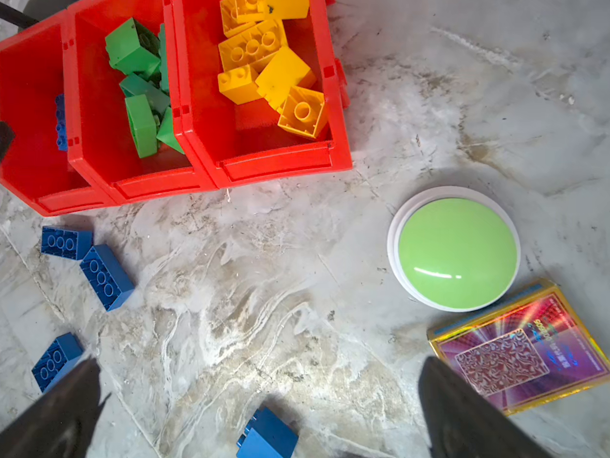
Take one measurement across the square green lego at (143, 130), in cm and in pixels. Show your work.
Real size ≈ 6.5 cm
Edges: (135, 95), (150, 155)
Apparent size = √((150 − 135)² + (155 − 95)²) = 62 px
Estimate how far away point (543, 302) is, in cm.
21.3
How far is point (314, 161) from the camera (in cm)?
26.4
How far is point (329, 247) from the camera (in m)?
0.288
